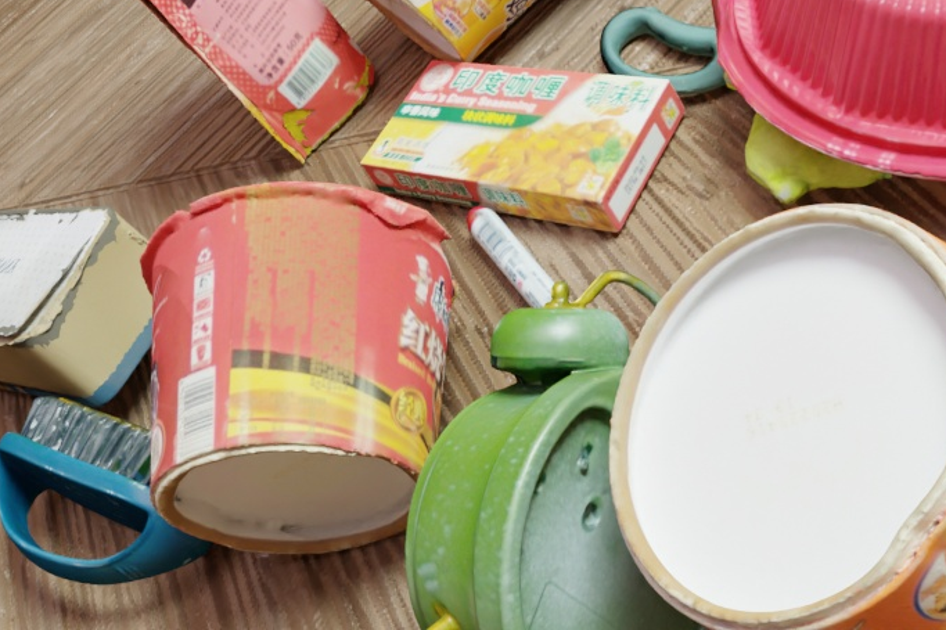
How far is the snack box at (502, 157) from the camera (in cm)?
63.9
